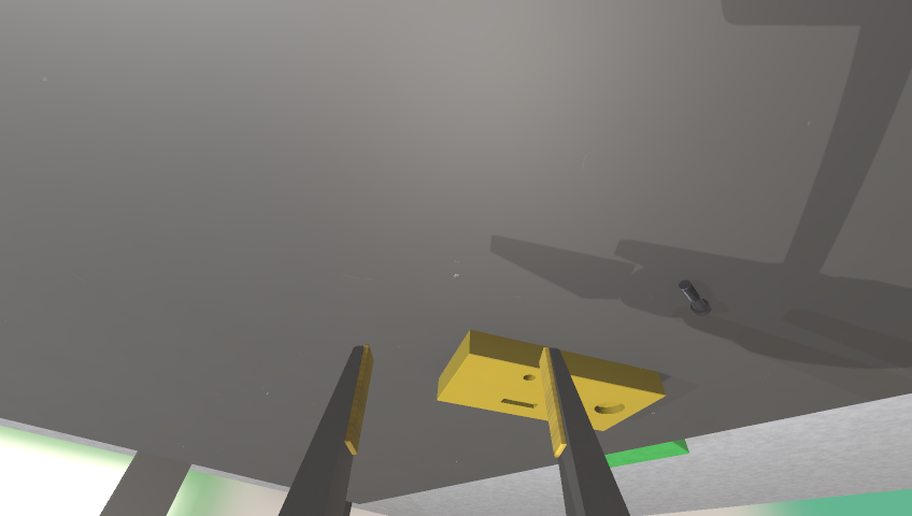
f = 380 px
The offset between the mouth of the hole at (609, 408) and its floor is 0.5 cm.
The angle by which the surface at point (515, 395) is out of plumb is 84°.
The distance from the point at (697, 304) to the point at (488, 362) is 12.5 cm.
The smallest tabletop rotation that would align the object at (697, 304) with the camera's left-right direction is 48°.
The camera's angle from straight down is 46°.
